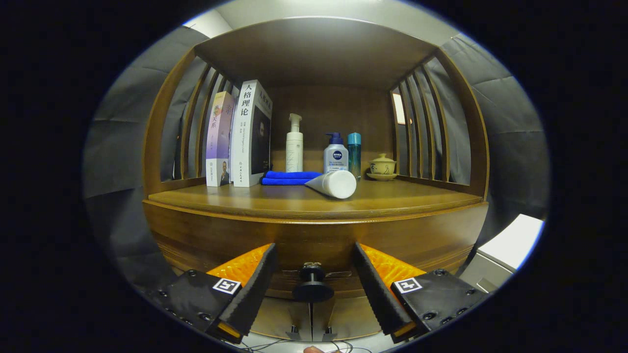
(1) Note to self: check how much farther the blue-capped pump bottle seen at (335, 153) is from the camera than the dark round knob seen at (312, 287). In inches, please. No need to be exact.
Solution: 11 inches.
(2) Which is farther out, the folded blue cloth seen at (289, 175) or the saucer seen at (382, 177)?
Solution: The saucer.
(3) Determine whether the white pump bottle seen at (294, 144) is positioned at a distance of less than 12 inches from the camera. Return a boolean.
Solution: False
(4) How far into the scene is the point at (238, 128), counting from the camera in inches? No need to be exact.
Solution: 11 inches.
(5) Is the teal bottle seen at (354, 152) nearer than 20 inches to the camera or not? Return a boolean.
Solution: True
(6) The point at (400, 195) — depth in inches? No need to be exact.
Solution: 8 inches.
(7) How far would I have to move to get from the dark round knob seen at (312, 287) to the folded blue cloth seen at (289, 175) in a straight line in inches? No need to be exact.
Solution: 11 inches.
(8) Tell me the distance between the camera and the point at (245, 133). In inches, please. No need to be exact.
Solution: 11 inches.
